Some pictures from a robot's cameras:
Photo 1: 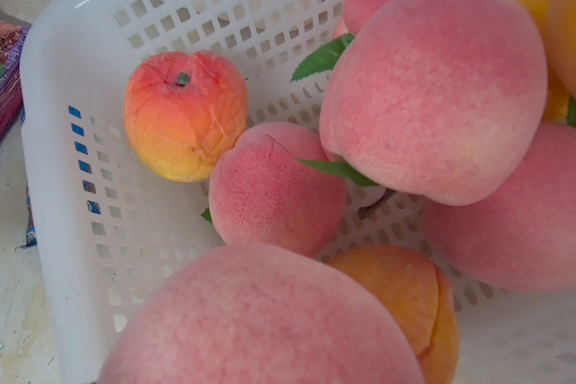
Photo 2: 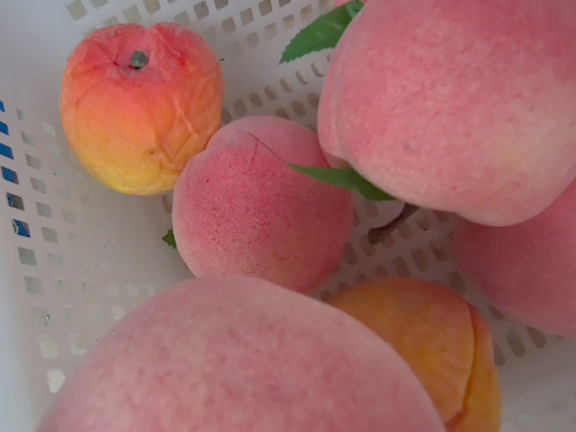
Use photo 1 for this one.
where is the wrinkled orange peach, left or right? left
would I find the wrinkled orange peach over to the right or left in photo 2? left
